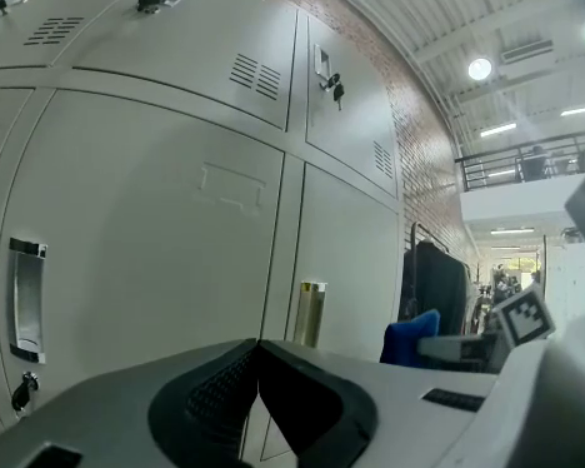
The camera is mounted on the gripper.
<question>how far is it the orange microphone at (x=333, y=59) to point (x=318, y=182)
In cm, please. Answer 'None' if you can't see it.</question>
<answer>None</answer>
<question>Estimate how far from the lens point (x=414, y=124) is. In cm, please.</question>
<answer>195cm</answer>
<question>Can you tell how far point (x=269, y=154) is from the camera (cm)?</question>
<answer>20cm</answer>
